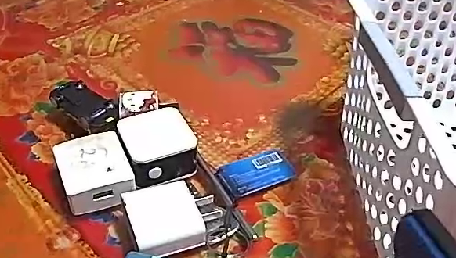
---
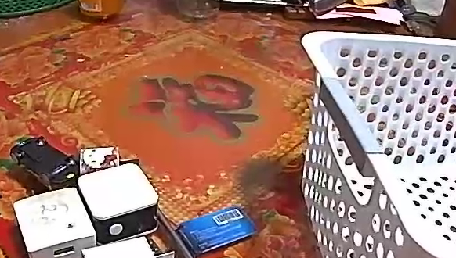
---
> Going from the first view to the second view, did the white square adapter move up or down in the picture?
Down
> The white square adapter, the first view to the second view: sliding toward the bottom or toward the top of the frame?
Toward the bottom
